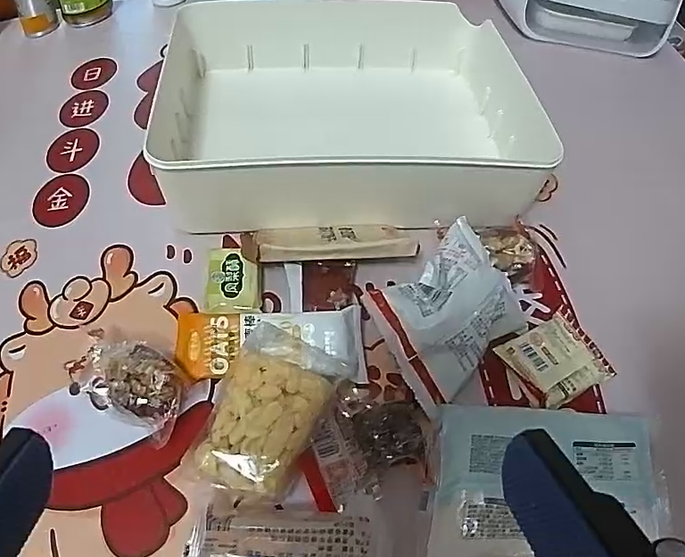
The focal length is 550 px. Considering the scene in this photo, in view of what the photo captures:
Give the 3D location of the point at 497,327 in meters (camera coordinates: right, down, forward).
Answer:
(0.109, 0.034, 0.374)

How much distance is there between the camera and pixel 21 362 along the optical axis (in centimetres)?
34.8

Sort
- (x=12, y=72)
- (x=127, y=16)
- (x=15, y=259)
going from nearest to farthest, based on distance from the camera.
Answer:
(x=15, y=259)
(x=12, y=72)
(x=127, y=16)

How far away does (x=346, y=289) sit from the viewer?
1.275ft

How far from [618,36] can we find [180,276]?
643mm

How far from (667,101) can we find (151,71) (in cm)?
64.9

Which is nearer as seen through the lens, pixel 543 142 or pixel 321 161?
pixel 321 161

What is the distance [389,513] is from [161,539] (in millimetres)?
140

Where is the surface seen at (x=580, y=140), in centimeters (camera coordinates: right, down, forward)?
(25.7, -14.5, 53.7)

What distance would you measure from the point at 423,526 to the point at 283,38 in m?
0.464

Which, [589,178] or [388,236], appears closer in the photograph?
[388,236]

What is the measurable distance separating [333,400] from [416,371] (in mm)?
61

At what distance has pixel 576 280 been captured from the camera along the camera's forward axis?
16.90 inches

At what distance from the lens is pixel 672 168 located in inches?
20.88

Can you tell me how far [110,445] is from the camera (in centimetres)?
32.3

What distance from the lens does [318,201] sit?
395 millimetres

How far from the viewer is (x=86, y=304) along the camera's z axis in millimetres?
381

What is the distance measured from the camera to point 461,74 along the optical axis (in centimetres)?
56.8

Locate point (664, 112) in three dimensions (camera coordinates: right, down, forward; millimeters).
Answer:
(416, -206, 592)

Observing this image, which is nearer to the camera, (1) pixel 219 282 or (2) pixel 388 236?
(1) pixel 219 282

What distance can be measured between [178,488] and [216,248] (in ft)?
0.580

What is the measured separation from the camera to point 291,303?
37.9 centimetres

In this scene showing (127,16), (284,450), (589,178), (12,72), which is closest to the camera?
(284,450)
